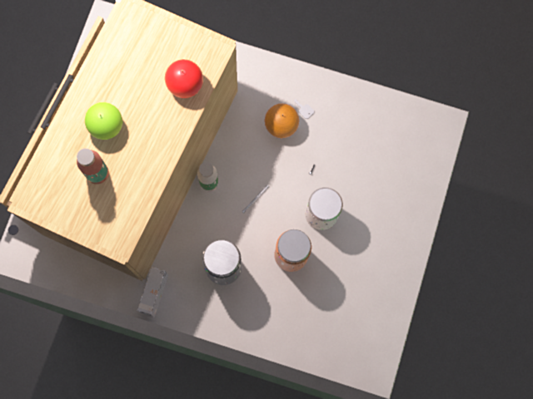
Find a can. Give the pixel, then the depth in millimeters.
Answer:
(323, 208), 1765 millimeters

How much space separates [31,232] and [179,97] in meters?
0.491

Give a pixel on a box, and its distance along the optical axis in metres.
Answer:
[152, 292], 1.760 metres

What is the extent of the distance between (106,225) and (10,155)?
1315 millimetres

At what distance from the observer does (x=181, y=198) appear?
1.838m

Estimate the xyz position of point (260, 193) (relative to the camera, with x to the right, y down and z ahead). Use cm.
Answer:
(-1.4, -1.4, 187.6)

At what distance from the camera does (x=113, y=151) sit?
161.5cm

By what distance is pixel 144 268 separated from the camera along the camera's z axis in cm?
177.3

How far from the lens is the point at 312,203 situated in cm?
176.7

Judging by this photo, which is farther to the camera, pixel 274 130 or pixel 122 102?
pixel 274 130

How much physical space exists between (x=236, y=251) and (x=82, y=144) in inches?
14.60

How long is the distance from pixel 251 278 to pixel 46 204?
0.487 m

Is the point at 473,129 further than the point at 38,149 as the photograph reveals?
Yes

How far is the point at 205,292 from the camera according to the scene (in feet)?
6.012

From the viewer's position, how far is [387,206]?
1881 millimetres

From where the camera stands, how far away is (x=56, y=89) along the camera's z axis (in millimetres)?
1846

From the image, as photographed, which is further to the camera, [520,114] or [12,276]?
[520,114]

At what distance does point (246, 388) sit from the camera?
262.3cm

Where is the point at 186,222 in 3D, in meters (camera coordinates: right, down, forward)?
(-0.177, 0.051, 1.864)
